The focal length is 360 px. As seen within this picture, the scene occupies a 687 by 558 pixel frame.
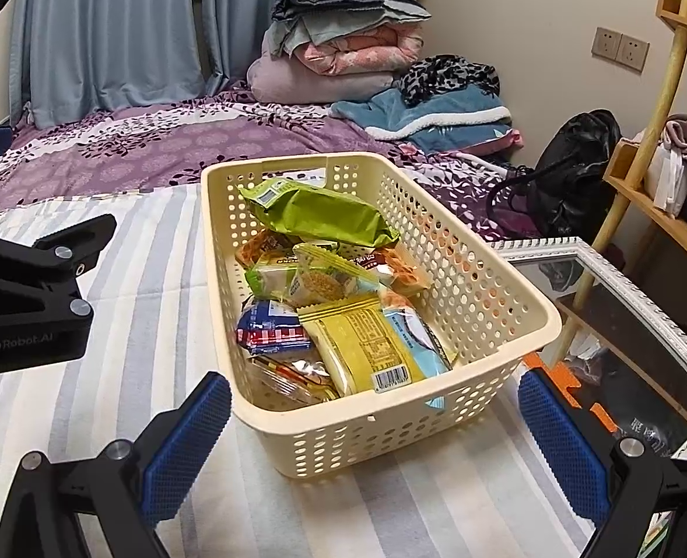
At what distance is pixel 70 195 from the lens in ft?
2.12

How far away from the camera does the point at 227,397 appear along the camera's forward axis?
0.11 m

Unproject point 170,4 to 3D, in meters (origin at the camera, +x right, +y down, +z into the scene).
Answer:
(-0.717, -1.059, 0.978)

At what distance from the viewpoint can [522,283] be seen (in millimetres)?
213

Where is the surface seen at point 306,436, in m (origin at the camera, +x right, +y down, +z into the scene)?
(-0.018, 0.073, 0.155)

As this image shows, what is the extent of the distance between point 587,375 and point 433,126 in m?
0.89

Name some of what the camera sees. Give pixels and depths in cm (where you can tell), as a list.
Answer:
- cream perforated plastic basket [377,440]: 19.8 cm
- green wrapped pack [324,218]: 30.0 cm
- barcode [391,378]: 18.7 cm
- white-framed glass panel [627,329]

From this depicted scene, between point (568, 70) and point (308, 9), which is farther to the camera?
point (308, 9)

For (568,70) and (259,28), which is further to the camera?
(259,28)

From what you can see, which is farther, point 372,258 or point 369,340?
point 372,258

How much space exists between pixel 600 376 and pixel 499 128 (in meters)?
0.93

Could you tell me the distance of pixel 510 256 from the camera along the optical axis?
1.514ft

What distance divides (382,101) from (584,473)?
1.29 metres

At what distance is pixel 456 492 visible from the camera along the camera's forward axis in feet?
0.65

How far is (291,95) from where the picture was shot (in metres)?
1.18

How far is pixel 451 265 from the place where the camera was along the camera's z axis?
277mm

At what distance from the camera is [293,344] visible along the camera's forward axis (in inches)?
8.22

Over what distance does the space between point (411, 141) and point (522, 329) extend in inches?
35.35
